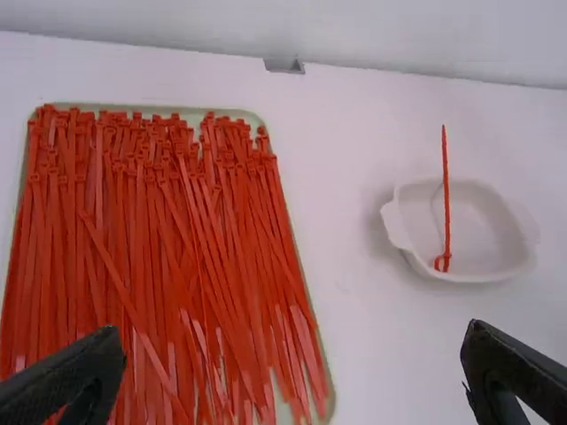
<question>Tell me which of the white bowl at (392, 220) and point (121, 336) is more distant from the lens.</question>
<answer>white bowl at (392, 220)</answer>
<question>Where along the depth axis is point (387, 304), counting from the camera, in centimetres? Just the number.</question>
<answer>38.5</answer>
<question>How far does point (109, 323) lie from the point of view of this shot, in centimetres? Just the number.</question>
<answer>29.2</answer>
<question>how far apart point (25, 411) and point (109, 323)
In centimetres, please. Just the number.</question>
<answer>26.1</answer>
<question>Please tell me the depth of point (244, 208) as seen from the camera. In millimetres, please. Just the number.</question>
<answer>380</answer>
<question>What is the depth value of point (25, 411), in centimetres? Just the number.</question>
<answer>6.1</answer>
